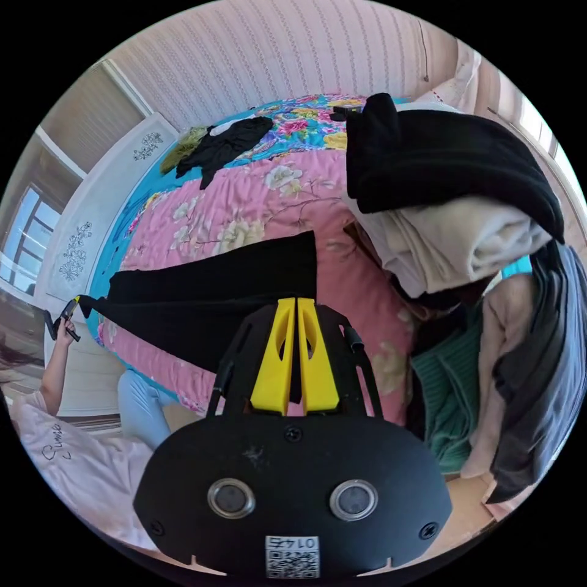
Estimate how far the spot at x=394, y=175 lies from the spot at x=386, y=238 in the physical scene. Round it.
10 centimetres.
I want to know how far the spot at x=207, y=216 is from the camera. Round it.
51 centimetres.
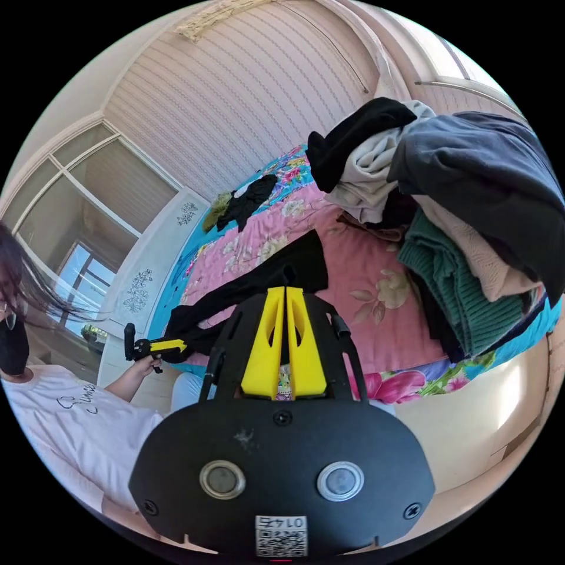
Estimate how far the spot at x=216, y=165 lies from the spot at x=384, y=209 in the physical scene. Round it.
214 centimetres.
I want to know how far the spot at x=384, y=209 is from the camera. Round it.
30 centimetres.
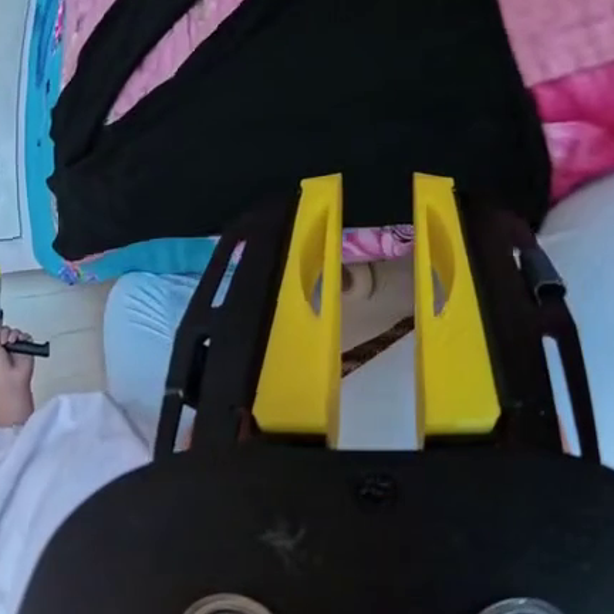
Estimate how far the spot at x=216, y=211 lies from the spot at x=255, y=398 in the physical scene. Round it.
36 centimetres.
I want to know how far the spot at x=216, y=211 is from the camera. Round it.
40 centimetres.
